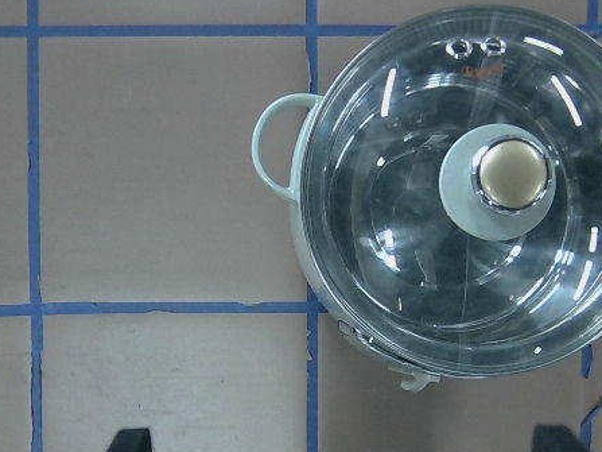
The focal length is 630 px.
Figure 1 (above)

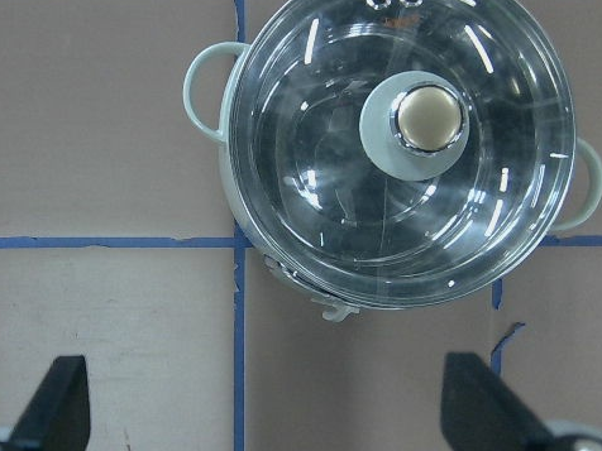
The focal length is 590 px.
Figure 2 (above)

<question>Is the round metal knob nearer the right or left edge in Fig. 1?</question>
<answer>right</answer>
